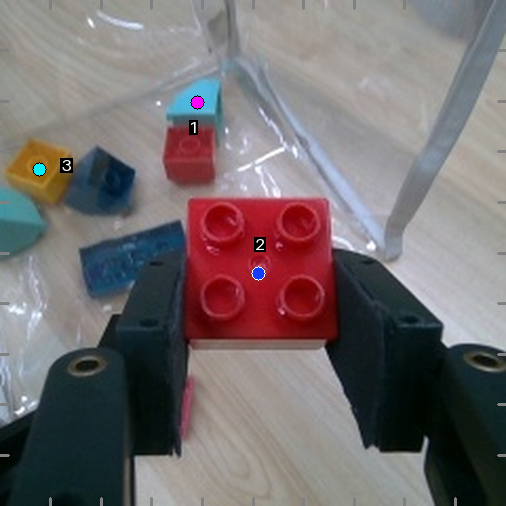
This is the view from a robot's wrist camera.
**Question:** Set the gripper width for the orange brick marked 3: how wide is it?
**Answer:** 3.7 centimetres

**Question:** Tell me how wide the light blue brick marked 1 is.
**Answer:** 3.2 centimetres

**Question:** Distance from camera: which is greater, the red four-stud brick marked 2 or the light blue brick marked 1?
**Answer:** the light blue brick

